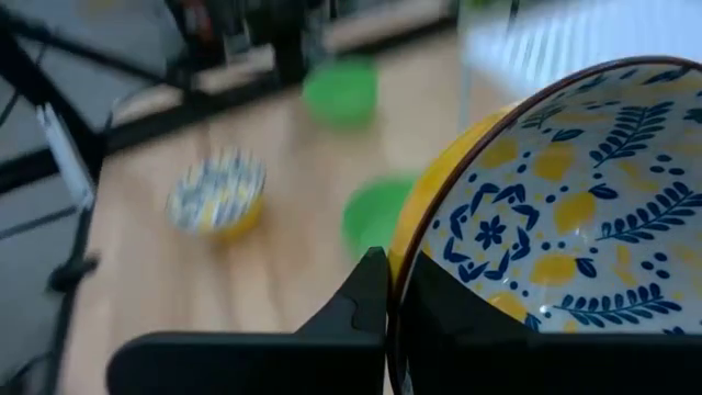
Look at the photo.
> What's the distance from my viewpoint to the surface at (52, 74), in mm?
Looking through the camera, the surface at (52, 74) is about 540 millimeters away.
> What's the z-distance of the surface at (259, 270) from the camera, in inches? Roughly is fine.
The distance between the lens and the surface at (259, 270) is 16 inches.
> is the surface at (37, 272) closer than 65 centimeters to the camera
Yes
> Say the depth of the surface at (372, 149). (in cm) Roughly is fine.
The range from the camera to the surface at (372, 149) is 51 centimeters.
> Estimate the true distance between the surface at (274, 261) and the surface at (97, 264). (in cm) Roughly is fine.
A string stretched from the surface at (274, 261) to the surface at (97, 264) would measure 25 centimeters.
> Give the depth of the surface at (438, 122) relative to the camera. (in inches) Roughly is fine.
The distance between the lens and the surface at (438, 122) is 21 inches.
